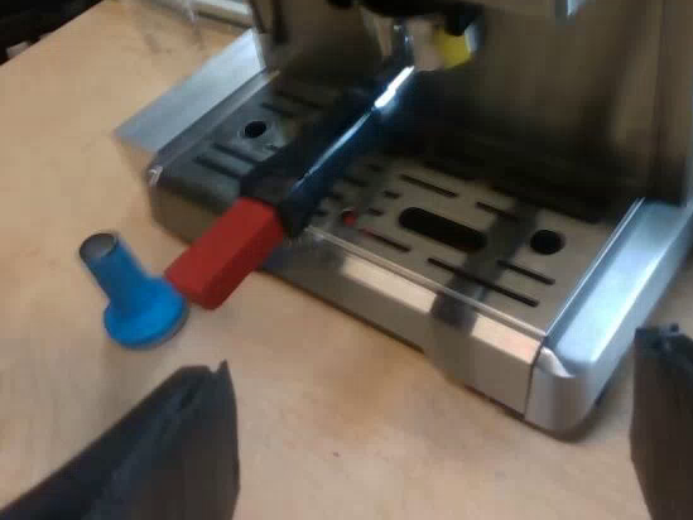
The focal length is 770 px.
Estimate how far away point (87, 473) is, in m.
0.078
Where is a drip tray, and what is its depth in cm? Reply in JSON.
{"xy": [467, 242], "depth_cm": 42.1}
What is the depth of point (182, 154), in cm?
50.8
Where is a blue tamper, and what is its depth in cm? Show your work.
Location: (131, 294)
Opposite edges: (80, 250), (168, 339)
Size in the image = √((168 − 80)² + (339 − 250)²) = 125 px
Actual size ≈ 7.4 cm
Distance = focal length × actual size / size in the image = 770 × 7.4 / 125 = 45.6 cm
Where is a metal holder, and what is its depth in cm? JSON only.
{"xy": [407, 53], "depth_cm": 35.6}
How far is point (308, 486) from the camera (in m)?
0.392
